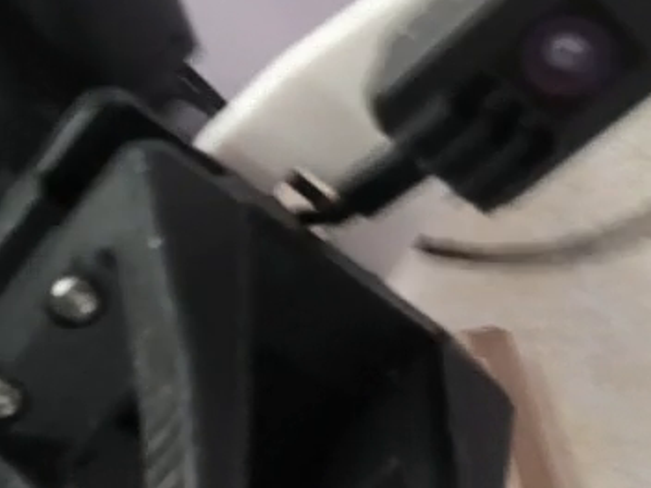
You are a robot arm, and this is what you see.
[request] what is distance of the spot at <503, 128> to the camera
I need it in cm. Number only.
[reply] 16.3
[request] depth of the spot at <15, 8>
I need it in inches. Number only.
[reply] 8.2
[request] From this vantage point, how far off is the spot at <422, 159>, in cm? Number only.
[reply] 16.9
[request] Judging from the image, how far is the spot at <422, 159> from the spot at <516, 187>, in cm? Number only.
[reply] 1.8
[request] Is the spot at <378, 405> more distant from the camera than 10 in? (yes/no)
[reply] No
